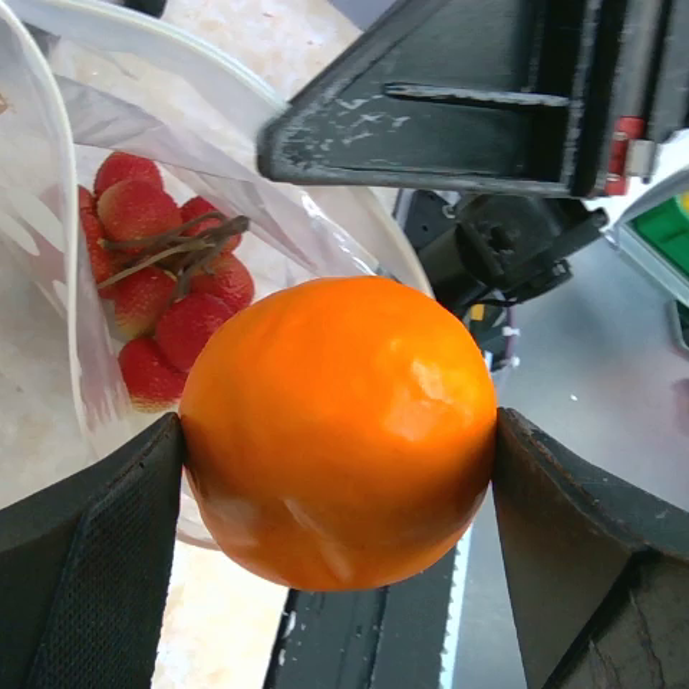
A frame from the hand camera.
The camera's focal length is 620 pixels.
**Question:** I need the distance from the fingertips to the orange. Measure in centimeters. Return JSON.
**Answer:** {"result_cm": 3.1}

